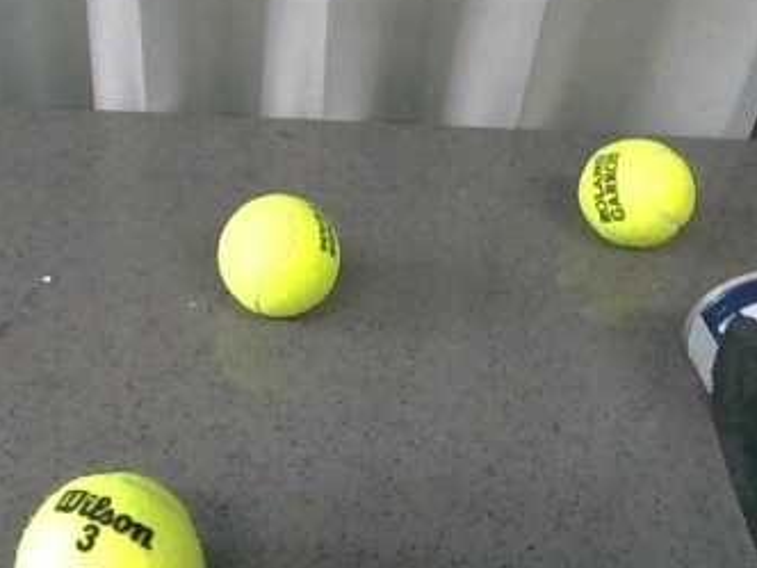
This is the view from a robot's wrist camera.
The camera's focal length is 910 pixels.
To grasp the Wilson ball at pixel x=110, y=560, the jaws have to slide left.
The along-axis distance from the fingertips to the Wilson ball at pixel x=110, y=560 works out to 0.123 m.
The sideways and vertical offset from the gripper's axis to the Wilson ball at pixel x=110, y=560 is 0.056 m left and 0.204 m down.
